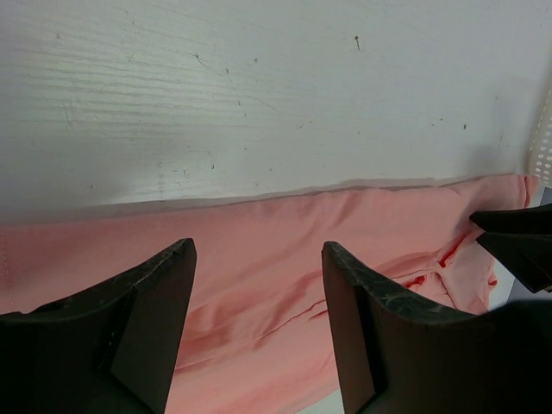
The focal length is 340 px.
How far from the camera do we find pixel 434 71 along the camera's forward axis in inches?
12.20

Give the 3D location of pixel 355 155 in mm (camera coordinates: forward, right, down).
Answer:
(277, 71, -45)

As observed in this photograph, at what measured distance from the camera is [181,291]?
0.422 ft

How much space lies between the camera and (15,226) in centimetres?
15.1

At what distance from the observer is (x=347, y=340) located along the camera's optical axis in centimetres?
10.1

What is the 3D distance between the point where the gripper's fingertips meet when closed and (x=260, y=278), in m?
0.106

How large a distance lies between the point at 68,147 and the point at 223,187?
87mm

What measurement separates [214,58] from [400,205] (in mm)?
221

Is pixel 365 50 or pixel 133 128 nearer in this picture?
pixel 133 128

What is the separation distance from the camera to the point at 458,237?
409 mm

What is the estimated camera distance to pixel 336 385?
0.358 meters

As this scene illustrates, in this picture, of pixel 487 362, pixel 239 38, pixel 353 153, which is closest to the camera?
pixel 487 362

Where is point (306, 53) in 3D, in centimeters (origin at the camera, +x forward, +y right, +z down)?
(21.9, 2.4, -10.1)

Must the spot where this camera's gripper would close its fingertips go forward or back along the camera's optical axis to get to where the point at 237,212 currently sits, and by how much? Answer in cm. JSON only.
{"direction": "forward", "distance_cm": 7.2}

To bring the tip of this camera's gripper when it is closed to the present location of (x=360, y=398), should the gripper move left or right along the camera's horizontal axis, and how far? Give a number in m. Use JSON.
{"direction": "right", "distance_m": 0.029}

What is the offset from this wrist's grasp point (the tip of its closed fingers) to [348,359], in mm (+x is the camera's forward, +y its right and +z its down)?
(-51, 29, 27)

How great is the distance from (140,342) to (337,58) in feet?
0.721

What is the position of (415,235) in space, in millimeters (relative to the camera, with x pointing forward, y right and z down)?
(366, 158, 27)

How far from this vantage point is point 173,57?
6.72 inches

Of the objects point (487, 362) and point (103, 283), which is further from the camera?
point (103, 283)

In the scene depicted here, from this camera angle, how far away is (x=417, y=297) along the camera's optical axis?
86mm

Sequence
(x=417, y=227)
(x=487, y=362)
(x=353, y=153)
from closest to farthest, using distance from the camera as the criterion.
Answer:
1. (x=487, y=362)
2. (x=353, y=153)
3. (x=417, y=227)

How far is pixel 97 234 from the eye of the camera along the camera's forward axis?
0.567ft

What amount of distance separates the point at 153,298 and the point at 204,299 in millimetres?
131

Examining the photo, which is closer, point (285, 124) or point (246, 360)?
point (285, 124)

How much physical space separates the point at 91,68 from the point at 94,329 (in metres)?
0.130

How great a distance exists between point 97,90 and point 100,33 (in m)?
0.024
